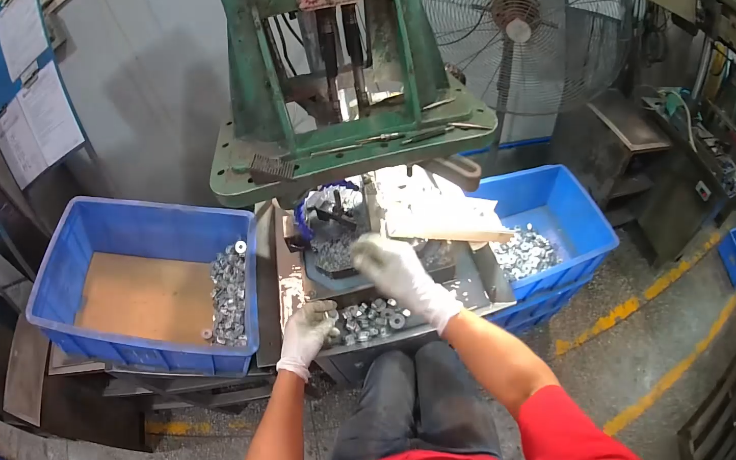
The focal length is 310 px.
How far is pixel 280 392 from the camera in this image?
0.414m

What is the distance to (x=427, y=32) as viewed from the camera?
13.07 inches

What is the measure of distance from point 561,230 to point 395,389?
812 mm

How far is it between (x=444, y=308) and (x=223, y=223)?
0.565 metres

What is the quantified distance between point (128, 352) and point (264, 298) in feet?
1.160

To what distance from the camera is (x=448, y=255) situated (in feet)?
1.937

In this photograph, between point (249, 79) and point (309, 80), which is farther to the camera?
point (309, 80)

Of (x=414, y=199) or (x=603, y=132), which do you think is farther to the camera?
(x=603, y=132)

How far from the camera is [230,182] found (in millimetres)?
351

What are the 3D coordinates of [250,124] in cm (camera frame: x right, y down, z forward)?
(-14.8, -13.6, 36.4)

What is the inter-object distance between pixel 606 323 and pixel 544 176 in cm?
82.3

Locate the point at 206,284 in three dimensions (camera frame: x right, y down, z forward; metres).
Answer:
(-0.433, 0.148, 0.755)

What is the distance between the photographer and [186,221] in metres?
0.676

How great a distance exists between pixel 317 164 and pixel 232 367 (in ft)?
1.718

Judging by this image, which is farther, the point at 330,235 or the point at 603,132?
the point at 603,132

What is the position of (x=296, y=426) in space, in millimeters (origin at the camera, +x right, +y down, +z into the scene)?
(-104, 300, 401)

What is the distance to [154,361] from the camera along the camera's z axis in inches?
20.79

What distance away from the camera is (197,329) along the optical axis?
680 mm

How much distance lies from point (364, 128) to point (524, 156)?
1697mm

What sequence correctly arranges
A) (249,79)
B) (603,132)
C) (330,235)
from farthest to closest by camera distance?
(603,132) → (330,235) → (249,79)

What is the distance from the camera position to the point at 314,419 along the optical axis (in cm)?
105.5

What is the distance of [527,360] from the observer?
354 millimetres

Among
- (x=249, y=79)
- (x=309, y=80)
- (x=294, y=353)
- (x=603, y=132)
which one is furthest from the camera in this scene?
(x=603, y=132)
